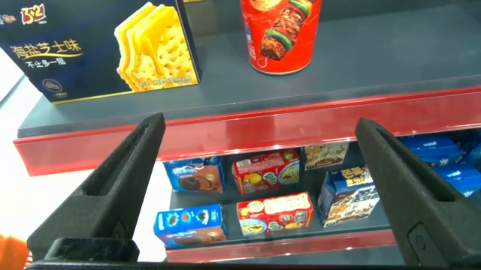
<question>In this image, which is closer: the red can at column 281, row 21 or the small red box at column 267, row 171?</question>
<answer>The red can is nearer.</answer>
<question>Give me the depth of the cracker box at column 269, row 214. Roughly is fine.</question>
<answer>Close to 47 cm.</answer>
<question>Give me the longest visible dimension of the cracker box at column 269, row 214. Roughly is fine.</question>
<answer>About 14 cm.</answer>
